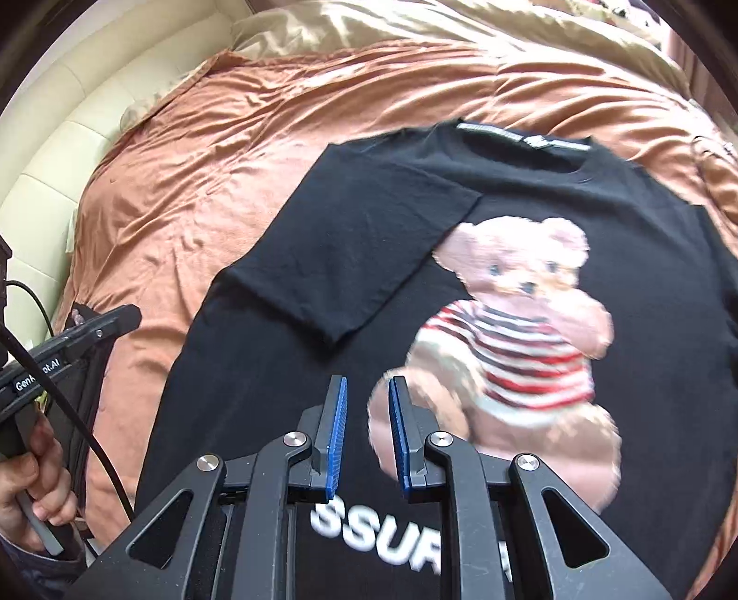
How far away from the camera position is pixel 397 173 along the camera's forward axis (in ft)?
0.99

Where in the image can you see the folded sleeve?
[361, 249]

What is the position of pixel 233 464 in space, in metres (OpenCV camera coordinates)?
(-0.037, 0.045, 0.067)

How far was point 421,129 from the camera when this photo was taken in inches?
12.74

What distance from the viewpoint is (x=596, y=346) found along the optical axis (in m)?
0.17

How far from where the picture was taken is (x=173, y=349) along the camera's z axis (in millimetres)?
340

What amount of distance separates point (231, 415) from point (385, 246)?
19.5 cm

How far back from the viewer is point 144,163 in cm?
50.0

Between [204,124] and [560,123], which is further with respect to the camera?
[204,124]

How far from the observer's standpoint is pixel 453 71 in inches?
14.06

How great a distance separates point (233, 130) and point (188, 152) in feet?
0.37

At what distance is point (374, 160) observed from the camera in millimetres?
319

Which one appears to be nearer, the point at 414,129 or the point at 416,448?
the point at 416,448

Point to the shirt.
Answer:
(627, 221)

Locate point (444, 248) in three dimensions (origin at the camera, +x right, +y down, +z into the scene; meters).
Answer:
(0.065, -0.044, 0.250)

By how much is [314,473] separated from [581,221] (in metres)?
0.29

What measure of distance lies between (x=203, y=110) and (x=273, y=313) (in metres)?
0.66

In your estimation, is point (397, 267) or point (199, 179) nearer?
point (397, 267)

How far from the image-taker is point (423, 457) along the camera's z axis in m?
0.07
